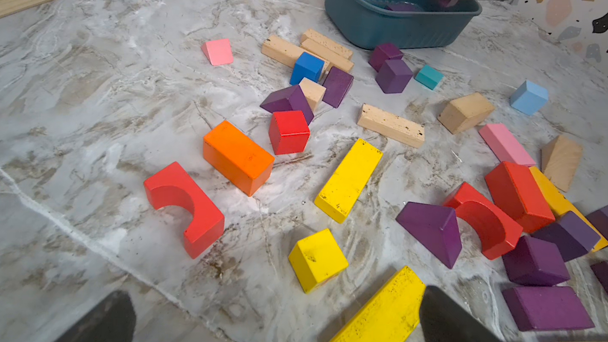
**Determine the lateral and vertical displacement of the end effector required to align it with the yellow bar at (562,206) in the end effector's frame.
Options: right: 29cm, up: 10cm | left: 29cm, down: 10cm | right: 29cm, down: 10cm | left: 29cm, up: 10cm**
right: 29cm, down: 10cm

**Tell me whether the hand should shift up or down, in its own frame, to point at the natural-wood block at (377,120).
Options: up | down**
down

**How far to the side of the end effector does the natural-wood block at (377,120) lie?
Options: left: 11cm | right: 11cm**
right: 11cm

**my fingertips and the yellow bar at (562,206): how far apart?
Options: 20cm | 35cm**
35cm

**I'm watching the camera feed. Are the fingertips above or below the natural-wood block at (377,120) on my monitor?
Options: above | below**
below

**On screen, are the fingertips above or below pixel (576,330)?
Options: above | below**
above

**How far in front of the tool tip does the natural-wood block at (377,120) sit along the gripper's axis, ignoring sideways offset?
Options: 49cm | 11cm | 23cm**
23cm

